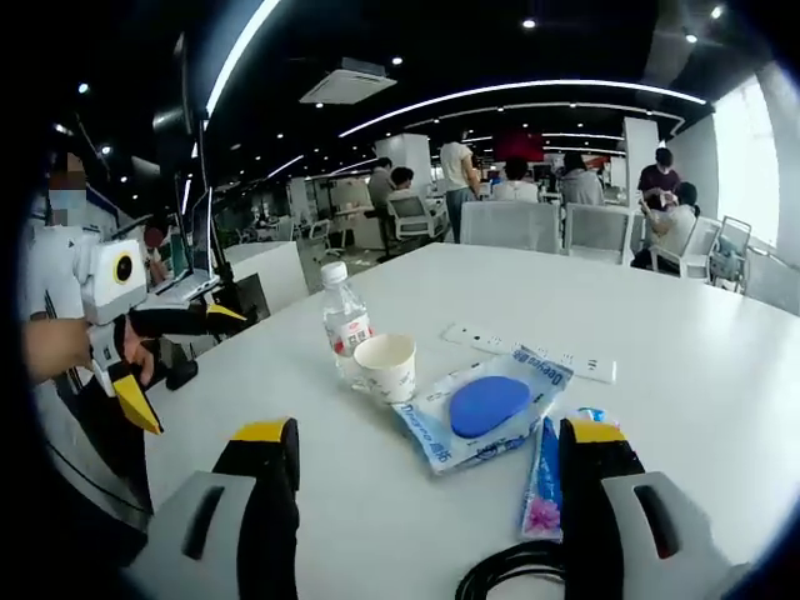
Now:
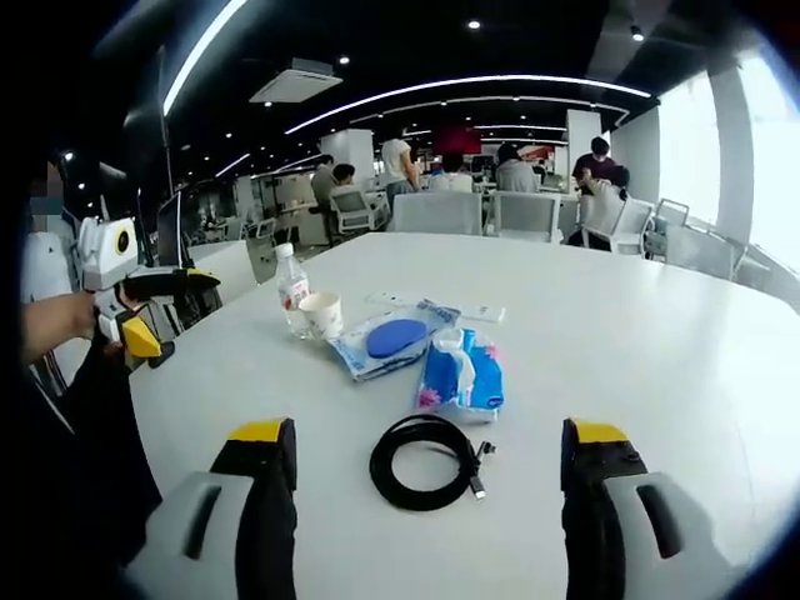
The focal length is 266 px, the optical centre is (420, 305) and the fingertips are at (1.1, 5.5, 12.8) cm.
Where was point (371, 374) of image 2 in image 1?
[460, 466]
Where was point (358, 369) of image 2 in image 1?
[440, 458]
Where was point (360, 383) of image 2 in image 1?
[443, 478]
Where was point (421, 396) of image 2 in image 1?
[533, 510]
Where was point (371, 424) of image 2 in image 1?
[460, 543]
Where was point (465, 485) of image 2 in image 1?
out of view
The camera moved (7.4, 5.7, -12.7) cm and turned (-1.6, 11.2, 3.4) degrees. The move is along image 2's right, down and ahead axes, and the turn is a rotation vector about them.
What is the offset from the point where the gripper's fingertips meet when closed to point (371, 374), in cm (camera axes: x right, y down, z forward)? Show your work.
In image 1: (460, 466)
Lens distortion: too large to triangulate
Depth ≈ 37.1 cm
Right of the camera ≈ -7.1 cm
Down from the camera ≈ 9.9 cm
From the fingertips = (right, down, depth) - fingertips = (-7.1, 9.9, 37.1) - (1.1, 5.5, 12.8) = (-8.2, 4.4, 24.3) cm
Would the fingertips close on that exact spot? no
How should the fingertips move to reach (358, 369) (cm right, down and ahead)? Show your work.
In image 1: (440, 458)
Lens distortion: too large to triangulate
Depth ≈ 37.2 cm
Right of the camera ≈ -9.2 cm
Down from the camera ≈ 9.3 cm
From the fingertips = (right, down, depth) - fingertips = (-9.2, 9.3, 37.2) - (1.1, 5.5, 12.8) = (-10.3, 3.8, 24.4) cm
Would the fingertips close on that exact spot? no
